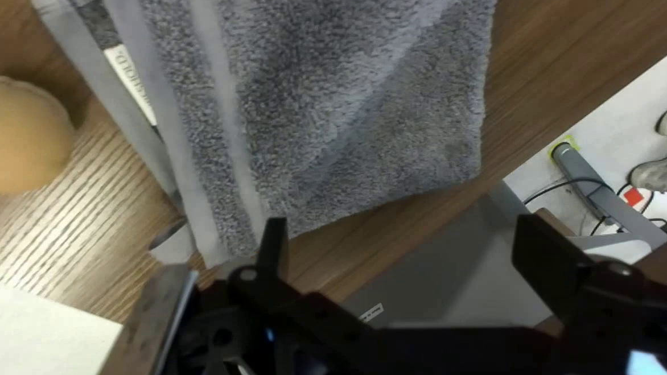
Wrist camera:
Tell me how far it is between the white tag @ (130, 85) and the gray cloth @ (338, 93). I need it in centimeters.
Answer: 10.0 cm
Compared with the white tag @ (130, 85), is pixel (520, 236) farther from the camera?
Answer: No
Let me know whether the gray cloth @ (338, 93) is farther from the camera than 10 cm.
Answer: Yes
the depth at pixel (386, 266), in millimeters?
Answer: 316 mm
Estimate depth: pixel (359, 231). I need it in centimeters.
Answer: 28.6 cm
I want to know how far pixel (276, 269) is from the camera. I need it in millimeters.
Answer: 124 mm
